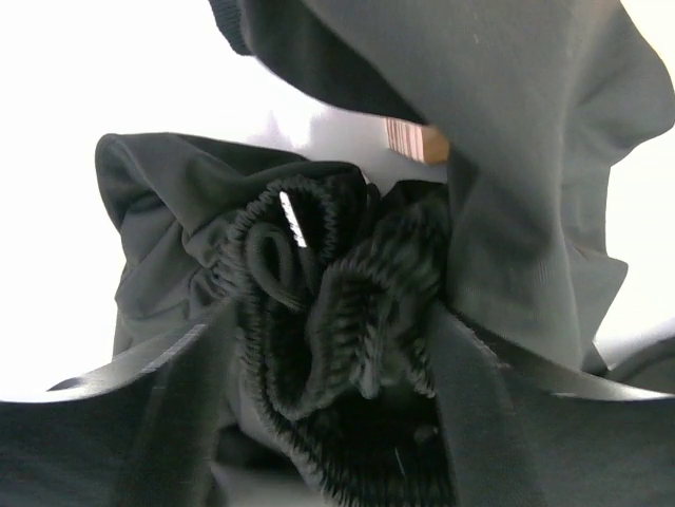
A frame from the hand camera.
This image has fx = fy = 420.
Query: How much farther from the camera is pixel x=371, y=142 than pixel x=151, y=477?
Result: 141 millimetres
Query: If you measured from the camera, how much farther would pixel x=41, y=105 be than the bunched elastic waistband at x=338, y=306?
Result: 51 millimetres
Query: Range to pixel x=570, y=201?
Result: 209 millimetres
Query: Is pixel x=501, y=196 less than 180 millimetres away from where the picture was taken?
Result: Yes
Query: depth from camera for pixel x=30, y=325
Result: 215 millimetres
Query: What's the camera's distance to pixel x=630, y=40?
Result: 158 millimetres
Query: what's the real distance pixel x=151, y=477 to the bunched elastic waistband at x=338, y=306
Result: 68 millimetres
